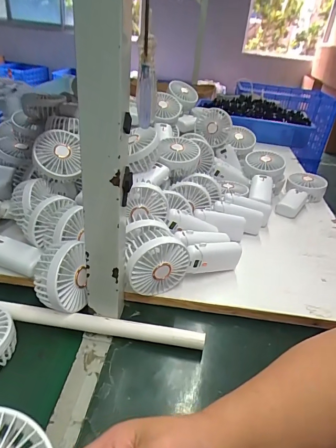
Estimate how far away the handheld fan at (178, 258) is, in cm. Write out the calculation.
Edges: (127, 282), (240, 245)
Actual size ≈ 17.0 cm
Size in pixels = √((240 − 127)² + (282 − 245)²) = 119 px
Focal length ≈ 330 px
Depth = focal length × actual size / size in pixels = 330 × 17.0 / 119 = 47.1 cm
